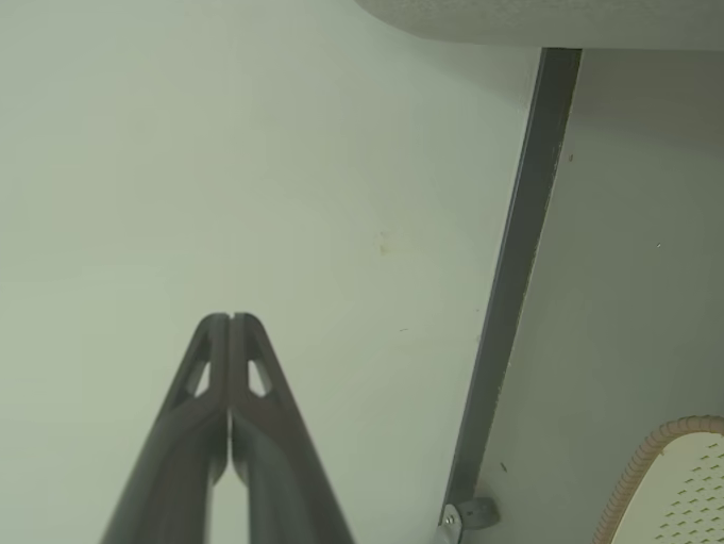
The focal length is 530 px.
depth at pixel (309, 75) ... 54 cm
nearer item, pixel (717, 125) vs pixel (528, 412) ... Pixel (717, 125)
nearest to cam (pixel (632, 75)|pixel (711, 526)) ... Pixel (711, 526)
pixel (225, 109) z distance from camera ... 52 cm
